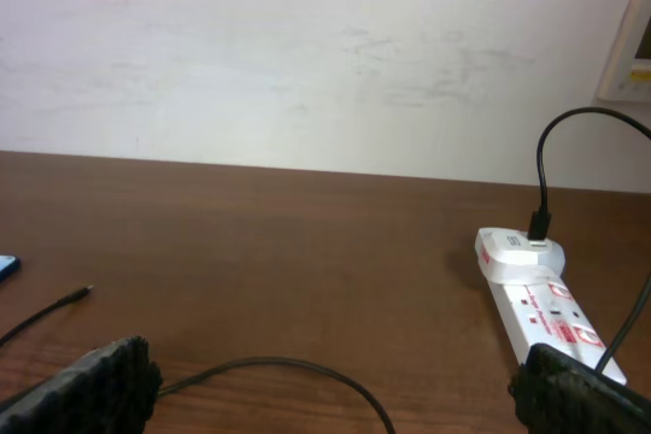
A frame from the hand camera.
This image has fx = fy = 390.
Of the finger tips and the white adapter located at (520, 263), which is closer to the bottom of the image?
the finger tips
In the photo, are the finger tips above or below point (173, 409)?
above
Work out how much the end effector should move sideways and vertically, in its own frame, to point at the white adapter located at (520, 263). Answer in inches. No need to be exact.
6 inches to the right, 4 inches down
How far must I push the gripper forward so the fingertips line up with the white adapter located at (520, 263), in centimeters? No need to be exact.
approximately 23 centimeters
